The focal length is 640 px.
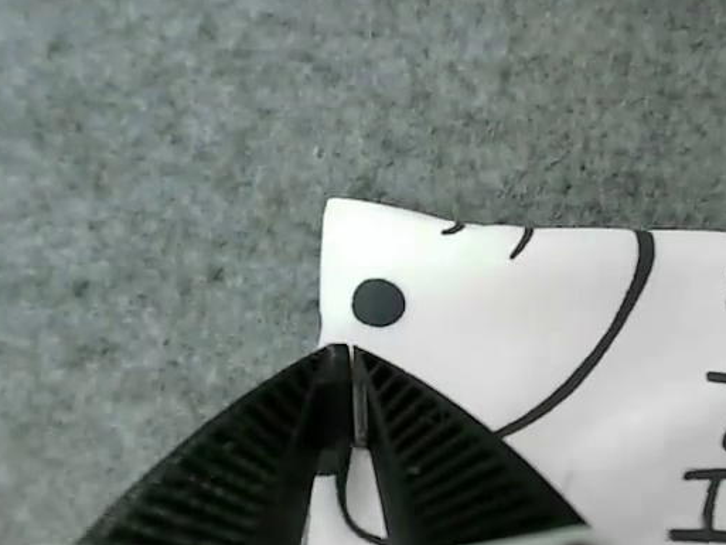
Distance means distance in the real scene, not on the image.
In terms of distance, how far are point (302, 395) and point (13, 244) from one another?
74 millimetres

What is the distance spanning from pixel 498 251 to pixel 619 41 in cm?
5.7

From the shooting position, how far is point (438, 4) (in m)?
0.14

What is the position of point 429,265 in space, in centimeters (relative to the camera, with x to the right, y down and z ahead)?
(1.4, -0.2, 14.0)

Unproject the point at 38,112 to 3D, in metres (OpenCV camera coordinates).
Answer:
(-0.069, -0.034, 0.140)

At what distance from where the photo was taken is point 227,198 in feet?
0.47

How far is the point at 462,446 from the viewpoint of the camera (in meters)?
0.10

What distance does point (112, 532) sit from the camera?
82 mm

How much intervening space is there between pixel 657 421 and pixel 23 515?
0.448ft

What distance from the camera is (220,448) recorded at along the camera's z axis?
0.325 feet

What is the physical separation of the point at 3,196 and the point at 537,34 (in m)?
0.12

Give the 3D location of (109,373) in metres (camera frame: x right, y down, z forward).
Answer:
(-0.054, 0.021, 0.140)

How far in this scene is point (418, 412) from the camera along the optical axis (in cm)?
10.7

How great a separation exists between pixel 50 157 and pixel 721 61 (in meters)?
0.15

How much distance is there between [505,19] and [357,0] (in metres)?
0.03

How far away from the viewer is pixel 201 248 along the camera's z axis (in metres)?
0.14

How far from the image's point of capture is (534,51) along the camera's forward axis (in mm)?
146

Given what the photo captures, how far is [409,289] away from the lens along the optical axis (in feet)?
0.46
